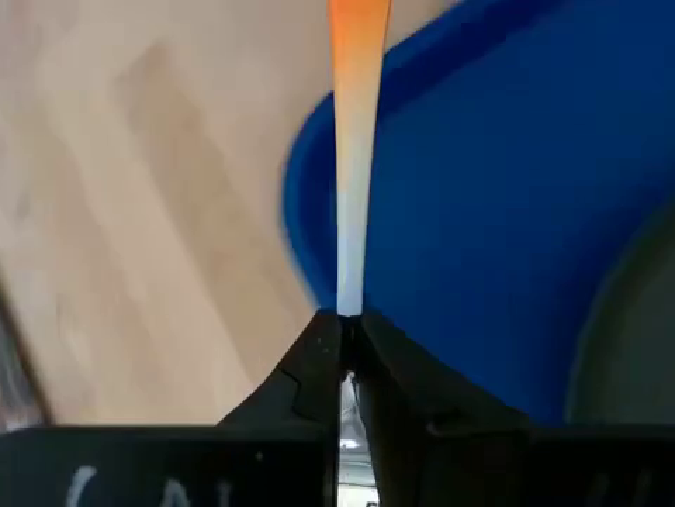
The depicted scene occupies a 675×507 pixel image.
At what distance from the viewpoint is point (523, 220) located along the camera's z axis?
225 millimetres

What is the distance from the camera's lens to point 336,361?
3.03 inches

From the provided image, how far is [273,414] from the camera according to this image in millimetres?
60

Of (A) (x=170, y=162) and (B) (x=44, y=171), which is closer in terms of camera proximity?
(A) (x=170, y=162)

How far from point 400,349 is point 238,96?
0.733 ft

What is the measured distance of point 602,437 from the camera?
0.118 feet

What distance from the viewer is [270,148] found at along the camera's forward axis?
0.849 ft

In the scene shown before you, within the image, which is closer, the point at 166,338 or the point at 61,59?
the point at 166,338

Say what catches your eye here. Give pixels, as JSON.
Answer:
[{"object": "orange handle", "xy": [356, 128]}]

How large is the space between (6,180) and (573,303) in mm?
365

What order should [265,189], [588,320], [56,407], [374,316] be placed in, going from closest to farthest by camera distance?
[374,316] → [588,320] → [265,189] → [56,407]

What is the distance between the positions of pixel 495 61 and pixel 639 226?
102 millimetres

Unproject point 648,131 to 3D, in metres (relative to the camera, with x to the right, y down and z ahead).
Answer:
(0.140, -0.055, 0.213)

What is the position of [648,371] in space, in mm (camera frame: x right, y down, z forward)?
(137, 52, 208)

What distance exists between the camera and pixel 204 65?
0.887ft

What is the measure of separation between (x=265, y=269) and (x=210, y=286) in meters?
0.037

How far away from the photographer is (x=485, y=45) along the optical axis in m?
0.228

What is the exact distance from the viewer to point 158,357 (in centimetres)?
27.4
